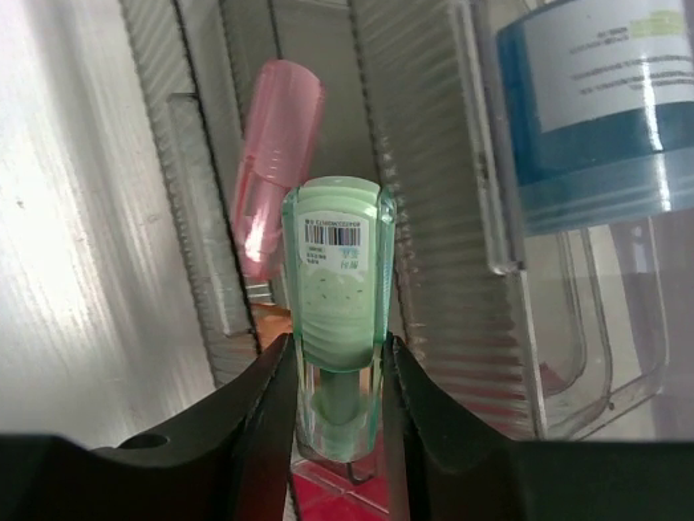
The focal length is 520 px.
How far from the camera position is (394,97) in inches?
6.45

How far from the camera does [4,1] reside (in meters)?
0.22

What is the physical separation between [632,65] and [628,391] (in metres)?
0.16

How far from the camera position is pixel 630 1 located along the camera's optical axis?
15.3 cm

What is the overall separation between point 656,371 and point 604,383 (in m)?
0.04

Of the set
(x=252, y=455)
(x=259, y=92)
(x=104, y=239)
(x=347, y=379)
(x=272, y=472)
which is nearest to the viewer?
(x=252, y=455)

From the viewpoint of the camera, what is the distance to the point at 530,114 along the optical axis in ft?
0.55

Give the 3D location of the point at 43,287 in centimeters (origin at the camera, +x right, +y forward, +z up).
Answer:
(-12.5, 21.6, -1.1)

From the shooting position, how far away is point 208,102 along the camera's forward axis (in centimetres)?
25.9

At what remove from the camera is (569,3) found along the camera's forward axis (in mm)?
157

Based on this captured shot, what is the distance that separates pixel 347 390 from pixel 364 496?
9.1 cm

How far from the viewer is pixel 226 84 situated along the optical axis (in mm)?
264

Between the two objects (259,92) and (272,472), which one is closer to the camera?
(272,472)

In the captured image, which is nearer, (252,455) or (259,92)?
(252,455)

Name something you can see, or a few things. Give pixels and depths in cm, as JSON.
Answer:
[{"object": "blue-labelled container", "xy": [601, 97], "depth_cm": 15.6}, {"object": "green capped marker", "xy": [339, 297], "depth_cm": 13.3}, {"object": "pink marker", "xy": [276, 163], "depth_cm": 19.7}]

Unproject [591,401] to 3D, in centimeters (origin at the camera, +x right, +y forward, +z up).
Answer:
(11.2, 23.0, -6.4)

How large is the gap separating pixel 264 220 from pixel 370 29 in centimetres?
7.4

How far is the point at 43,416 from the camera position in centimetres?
21.0
